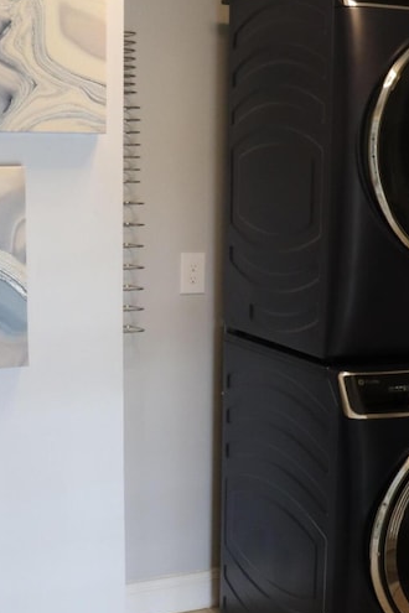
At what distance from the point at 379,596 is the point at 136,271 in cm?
125

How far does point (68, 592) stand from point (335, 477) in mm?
703

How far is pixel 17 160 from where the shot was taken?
82.0 inches

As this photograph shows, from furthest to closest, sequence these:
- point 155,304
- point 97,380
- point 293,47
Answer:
1. point 155,304
2. point 293,47
3. point 97,380

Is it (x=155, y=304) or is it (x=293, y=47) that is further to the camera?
(x=155, y=304)

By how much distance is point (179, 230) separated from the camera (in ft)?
10.6

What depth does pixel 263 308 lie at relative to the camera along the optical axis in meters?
2.85

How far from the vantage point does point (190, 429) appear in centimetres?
332

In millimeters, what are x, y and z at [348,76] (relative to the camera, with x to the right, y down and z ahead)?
(337, -536, 2420)

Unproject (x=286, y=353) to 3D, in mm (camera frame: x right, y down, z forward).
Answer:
(223, 128, 2770)

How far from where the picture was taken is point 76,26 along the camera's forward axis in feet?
6.72

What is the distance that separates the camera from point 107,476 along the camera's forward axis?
2.25 metres

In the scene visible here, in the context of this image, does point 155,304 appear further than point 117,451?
Yes

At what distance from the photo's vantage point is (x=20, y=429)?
7.08ft

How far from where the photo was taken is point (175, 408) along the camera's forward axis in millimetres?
3284

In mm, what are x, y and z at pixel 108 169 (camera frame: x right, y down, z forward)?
(-200, -286, 2160)

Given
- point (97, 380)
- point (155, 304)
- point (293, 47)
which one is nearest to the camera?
point (97, 380)

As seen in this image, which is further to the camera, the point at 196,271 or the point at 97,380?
the point at 196,271

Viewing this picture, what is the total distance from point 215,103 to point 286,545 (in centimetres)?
139

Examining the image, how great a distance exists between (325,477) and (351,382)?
254mm

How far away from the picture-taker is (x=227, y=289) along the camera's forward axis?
306 cm

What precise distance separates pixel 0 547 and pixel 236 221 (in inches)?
49.5

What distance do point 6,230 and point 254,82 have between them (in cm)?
109
